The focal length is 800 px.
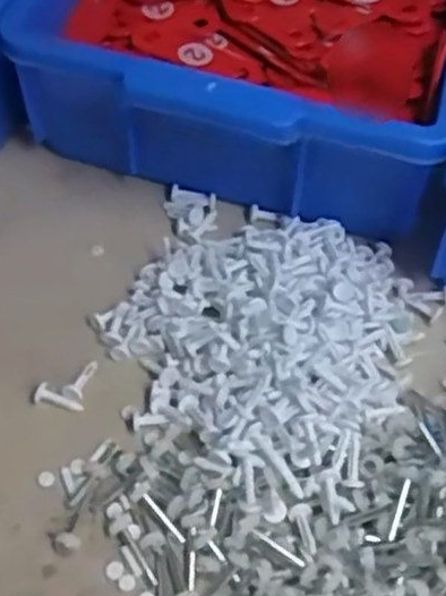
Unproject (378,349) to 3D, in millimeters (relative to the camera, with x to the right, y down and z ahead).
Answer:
(80, 26, 411)

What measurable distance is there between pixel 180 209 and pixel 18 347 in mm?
121

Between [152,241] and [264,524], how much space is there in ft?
0.563

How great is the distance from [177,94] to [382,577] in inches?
9.43

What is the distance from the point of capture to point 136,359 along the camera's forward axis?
0.414m

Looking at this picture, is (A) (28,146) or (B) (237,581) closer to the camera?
(B) (237,581)

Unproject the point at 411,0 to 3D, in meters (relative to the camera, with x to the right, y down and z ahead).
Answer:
(0.110, -0.174, 0.454)

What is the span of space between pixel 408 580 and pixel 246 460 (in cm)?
8.5

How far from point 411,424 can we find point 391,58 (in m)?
0.198

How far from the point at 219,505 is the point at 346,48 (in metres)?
0.253

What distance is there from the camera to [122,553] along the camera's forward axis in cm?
35.9

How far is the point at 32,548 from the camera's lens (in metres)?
0.361

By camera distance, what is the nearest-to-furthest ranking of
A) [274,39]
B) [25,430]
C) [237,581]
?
[237,581], [25,430], [274,39]

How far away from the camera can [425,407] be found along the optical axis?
0.396m

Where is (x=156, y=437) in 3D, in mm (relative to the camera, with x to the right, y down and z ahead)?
(-31, 65, 387)

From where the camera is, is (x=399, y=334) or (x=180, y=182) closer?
(x=399, y=334)

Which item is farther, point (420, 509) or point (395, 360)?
point (395, 360)

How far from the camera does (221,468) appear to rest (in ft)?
1.214

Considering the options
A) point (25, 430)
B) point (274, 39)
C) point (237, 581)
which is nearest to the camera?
point (237, 581)

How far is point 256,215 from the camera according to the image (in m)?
0.467

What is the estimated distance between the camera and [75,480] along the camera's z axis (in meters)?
0.376

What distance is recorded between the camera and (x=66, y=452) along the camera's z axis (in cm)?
38.4

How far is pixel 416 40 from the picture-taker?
442 mm
